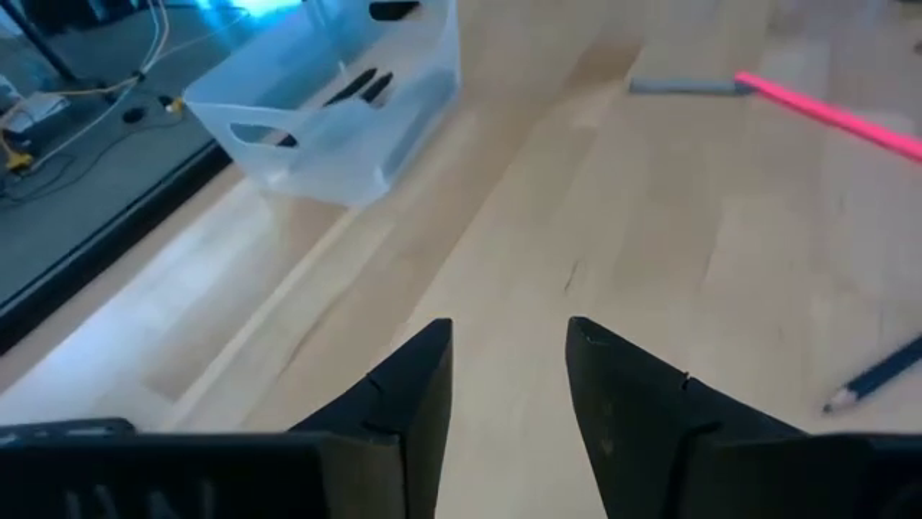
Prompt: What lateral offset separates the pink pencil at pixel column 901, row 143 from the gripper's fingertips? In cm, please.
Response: 25.4 centimetres to the right

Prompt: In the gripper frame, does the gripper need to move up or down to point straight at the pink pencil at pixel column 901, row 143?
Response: up

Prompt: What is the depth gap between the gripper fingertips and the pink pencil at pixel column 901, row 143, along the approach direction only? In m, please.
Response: 0.194 metres

